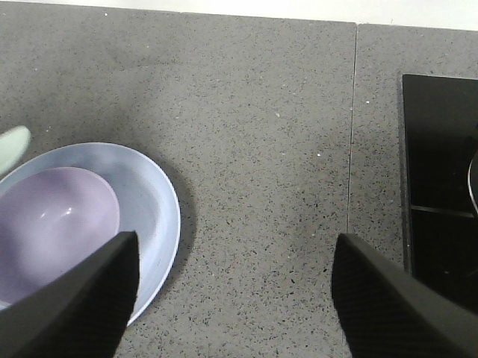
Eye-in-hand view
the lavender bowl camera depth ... 39.7 cm
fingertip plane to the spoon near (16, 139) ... 34.8 cm
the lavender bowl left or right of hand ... left
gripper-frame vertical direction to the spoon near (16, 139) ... down
